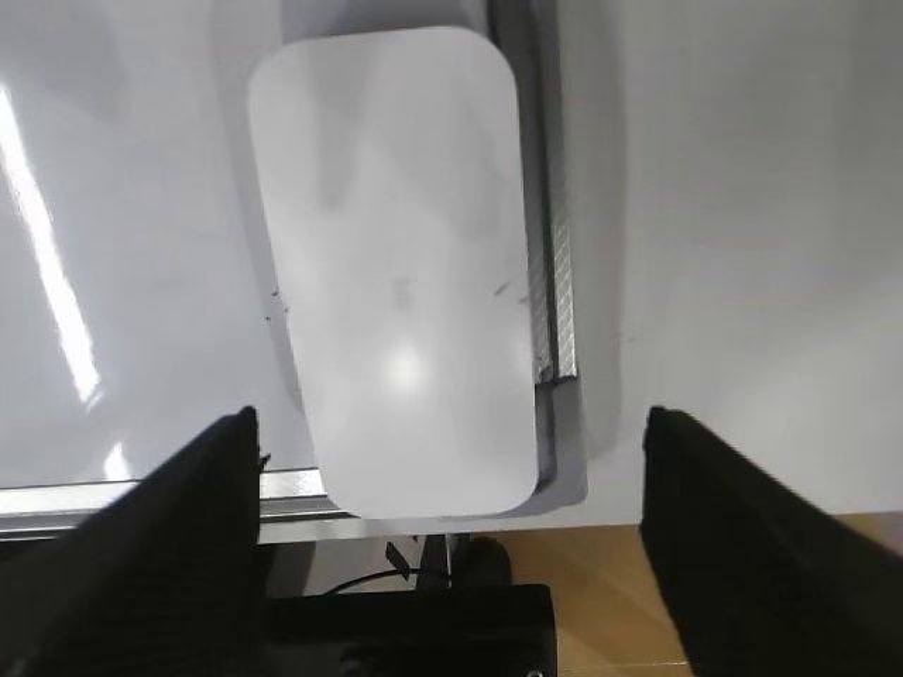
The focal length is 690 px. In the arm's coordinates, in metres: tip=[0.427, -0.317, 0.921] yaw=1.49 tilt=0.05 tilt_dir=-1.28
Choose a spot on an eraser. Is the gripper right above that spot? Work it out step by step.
Eraser: at (397, 270)
Spot straight below the gripper: (455, 316)
Offset right in the image ≈ -0.014 m
Offset up in the image ≈ 0.012 m
Image right, in the arm's axes = (cos(yaw), sin(yaw)) = (cos(1.49), sin(1.49)) = (0.081, 0.997)
Image up, in the arm's axes = (-sin(yaw), cos(yaw)) = (-0.997, 0.081)
Move = offset right · image right + offset up · image up = -0.014 · (0.081, 0.997) + 0.012 · (-0.997, 0.081) = (-0.013, -0.013) m
Target = tip + move = (0.427, -0.317) + (-0.013, -0.013) = (0.414, -0.330) m
Length of the move = √((-0.013)² + (-0.013)²) = 0.018 m
Lined up (within 0.02 m)? 0.018 < 0.02, so yes
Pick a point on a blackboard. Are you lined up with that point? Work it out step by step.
Blackboard: at (129, 212)
Spot straight below the gripper: (455, 316)
Offset right in the image ≈ -0.094 m
Offset up in the image ≈ 0.014 m
Image right, in the arm's axes = (cos(yaw), sin(yaw)) = (cos(1.49), sin(1.49)) = (0.081, 0.997)
Image up, in the arm's axes = (-sin(yaw), cos(yaw)) = (-0.997, 0.081)
Move = offset right · image right + offset up · image up = -0.094 · (0.081, 0.997) + 0.014 · (-0.997, 0.081) = (-0.022, -0.093) m
Target = tip + move = (0.427, -0.317) + (-0.022, -0.093) = (0.405, -0.410) m
Length of the move = √((-0.022)² + (-0.093)²) = 0.096 m
Lined up (within 0.02 m)? 0.096 ≥ 0.02, so no
